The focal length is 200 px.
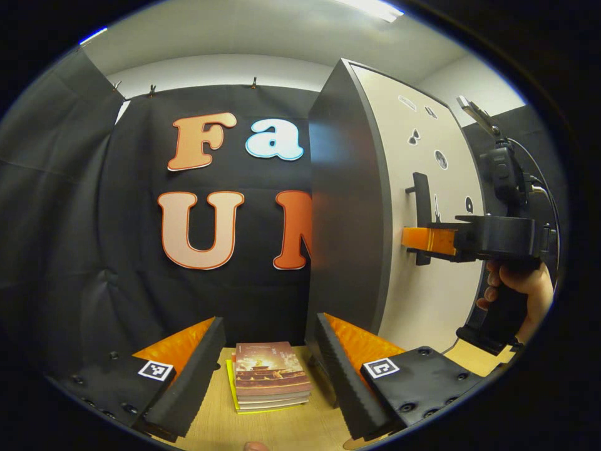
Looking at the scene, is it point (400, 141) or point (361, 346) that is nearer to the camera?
point (361, 346)

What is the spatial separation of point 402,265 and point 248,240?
1.690 ft

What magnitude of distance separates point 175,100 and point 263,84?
44.3 centimetres

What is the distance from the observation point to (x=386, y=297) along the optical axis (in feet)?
0.853

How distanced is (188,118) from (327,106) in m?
0.603

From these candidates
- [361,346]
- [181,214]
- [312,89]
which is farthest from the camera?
[312,89]

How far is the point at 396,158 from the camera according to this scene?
280mm

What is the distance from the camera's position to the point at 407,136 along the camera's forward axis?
0.293 m

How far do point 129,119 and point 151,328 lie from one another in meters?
1.103

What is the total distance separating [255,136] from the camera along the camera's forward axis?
2.357 feet

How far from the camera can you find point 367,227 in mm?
310

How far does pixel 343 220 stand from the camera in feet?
1.292

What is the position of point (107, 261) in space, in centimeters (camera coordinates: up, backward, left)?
(-15.6, -48.1, 71.6)

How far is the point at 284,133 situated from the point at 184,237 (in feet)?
1.999

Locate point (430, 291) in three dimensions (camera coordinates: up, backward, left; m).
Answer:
(-0.126, -0.281, -0.235)

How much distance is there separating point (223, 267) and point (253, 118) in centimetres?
69.4

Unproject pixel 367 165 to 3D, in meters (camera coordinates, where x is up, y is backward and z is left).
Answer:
(0.110, -0.303, -0.112)

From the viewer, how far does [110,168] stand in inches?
19.99

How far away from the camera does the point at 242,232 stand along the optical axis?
26.03 inches

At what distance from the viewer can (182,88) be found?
641 millimetres

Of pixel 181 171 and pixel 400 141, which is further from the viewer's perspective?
pixel 181 171

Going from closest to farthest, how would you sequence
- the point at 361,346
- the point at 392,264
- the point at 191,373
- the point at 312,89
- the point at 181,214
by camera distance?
the point at 191,373
the point at 361,346
the point at 392,264
the point at 181,214
the point at 312,89

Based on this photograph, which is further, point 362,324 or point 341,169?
point 341,169
